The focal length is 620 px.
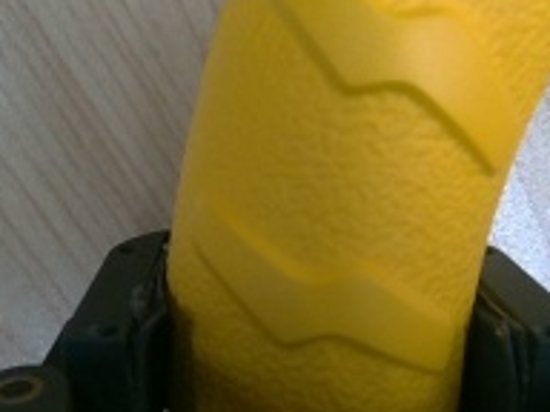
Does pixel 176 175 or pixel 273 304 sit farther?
pixel 176 175

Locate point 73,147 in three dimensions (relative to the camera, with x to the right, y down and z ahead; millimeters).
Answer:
(-34, -10, 105)

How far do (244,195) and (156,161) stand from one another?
0.156ft

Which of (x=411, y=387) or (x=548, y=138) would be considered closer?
(x=411, y=387)

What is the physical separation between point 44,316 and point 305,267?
2.66 inches

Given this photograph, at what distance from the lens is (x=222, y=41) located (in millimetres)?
64

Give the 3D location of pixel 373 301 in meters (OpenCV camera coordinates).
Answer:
(0.010, 0.009, 0.061)

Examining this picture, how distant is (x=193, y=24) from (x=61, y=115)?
27 mm

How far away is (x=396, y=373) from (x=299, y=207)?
2.0 cm

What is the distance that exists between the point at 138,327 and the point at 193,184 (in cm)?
1.7

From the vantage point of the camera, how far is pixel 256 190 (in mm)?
61

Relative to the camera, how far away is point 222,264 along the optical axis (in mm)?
64

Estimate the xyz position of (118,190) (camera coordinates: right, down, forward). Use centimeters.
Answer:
(-2.7, -0.3, 10.6)

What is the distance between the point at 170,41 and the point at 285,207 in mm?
53

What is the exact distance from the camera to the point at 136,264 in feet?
0.269

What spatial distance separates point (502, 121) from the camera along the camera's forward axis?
0.060 m

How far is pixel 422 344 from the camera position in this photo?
6.4cm

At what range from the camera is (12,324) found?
11.0 cm

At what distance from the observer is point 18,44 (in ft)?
0.334

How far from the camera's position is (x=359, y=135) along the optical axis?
0.057m
